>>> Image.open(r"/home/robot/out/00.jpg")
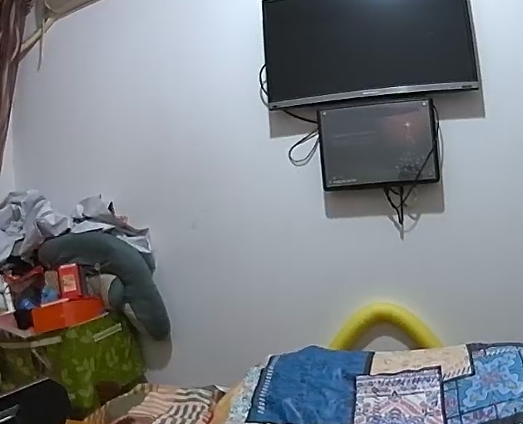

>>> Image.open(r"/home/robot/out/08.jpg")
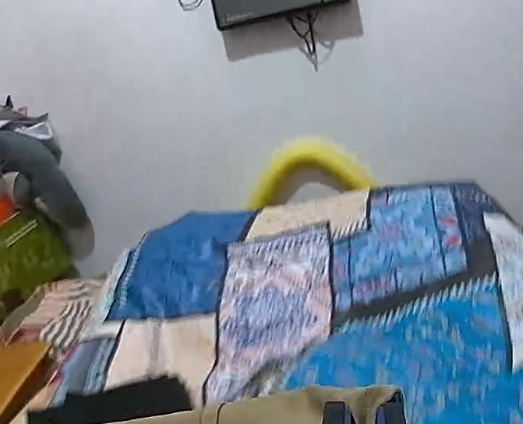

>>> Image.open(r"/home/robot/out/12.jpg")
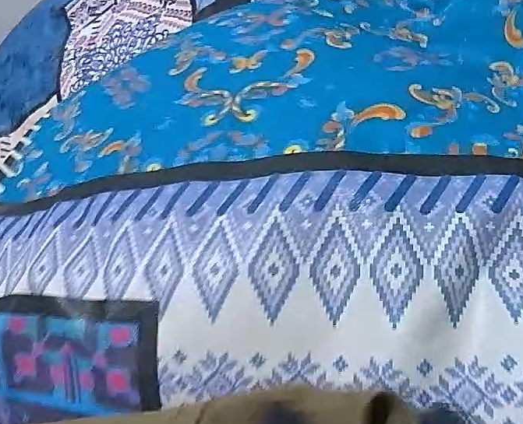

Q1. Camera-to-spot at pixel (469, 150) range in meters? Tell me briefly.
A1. About 0.14 meters from the camera.

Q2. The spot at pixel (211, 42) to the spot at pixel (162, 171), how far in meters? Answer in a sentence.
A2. I get 0.07 meters.

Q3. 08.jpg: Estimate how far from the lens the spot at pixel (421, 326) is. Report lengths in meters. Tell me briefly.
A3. 0.53 meters.

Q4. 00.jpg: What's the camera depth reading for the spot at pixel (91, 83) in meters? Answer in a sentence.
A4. It's roughly 2.05 meters from the lens.

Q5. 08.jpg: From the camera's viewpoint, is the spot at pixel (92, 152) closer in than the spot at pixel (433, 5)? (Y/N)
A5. N.

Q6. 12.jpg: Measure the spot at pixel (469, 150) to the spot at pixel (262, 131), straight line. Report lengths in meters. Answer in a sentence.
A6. I'd say 0.07 meters.

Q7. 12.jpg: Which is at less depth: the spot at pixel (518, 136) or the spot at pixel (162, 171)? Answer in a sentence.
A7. It looks like the spot at pixel (518, 136) is nearer.

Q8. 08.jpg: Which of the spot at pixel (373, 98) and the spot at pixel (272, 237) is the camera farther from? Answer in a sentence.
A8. That would be the spot at pixel (373, 98).

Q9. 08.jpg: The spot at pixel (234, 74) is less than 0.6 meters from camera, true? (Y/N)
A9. N.

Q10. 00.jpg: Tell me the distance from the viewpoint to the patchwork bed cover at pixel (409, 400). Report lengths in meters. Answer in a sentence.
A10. It's 0.81 meters away.

